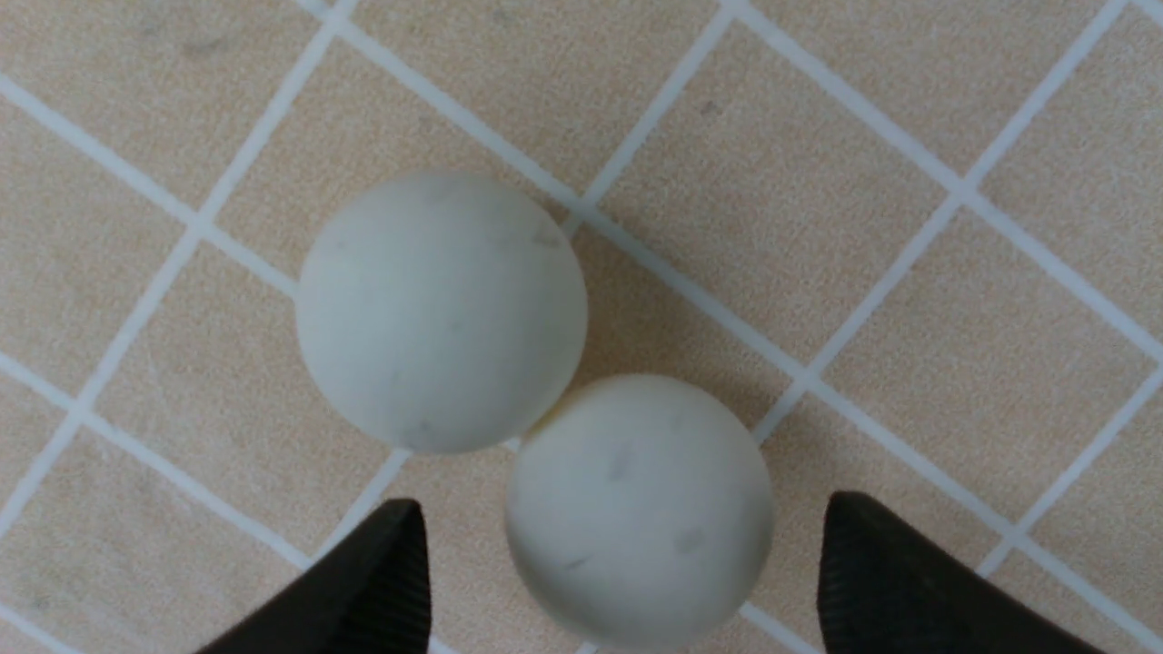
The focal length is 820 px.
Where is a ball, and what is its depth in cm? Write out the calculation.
Pixel: (442, 296)
Edges: (295, 312), (586, 312)
Size in the image = 586 - 295 = 291 px
Actual size ≈ 3.8 cm
Depth = focal length × actual size / size in the image = 820 × 3.8 / 291 = 10.7 cm
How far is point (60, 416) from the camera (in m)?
0.140
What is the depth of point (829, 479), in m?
0.144
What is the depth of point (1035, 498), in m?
0.146
